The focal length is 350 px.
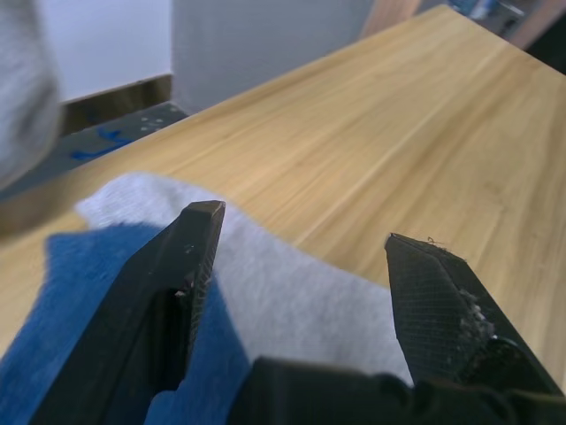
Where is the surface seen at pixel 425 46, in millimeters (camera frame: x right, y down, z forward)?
(143, -166, 346)

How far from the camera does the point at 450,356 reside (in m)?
0.071

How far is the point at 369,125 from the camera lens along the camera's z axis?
0.257 meters

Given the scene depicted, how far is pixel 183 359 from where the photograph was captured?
6.9 centimetres

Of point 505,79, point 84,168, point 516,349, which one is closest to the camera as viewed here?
point 516,349

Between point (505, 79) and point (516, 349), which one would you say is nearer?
point (516, 349)

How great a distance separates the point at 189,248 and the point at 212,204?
2.7 centimetres

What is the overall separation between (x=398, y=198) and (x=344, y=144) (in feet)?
0.178

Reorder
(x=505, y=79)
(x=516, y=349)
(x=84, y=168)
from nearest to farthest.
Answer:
(x=516, y=349) → (x=84, y=168) → (x=505, y=79)

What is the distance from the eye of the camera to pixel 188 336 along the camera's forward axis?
0.068 metres

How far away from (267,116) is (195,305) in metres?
0.201

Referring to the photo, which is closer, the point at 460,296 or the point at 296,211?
the point at 460,296

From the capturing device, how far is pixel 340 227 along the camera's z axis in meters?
0.195

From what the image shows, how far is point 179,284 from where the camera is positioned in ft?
0.215

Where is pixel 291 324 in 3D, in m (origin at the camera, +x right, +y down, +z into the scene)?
(0.003, 0.048, 0.149)

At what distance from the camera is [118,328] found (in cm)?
5.9

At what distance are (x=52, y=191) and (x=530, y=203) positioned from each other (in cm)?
28.0

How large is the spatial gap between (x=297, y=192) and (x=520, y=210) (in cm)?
14.4

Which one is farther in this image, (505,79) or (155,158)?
(505,79)

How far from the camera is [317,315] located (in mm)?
154

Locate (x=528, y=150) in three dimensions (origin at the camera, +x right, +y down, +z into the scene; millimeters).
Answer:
(185, -46, 260)

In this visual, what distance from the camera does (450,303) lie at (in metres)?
0.073

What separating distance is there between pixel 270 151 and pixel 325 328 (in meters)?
0.121
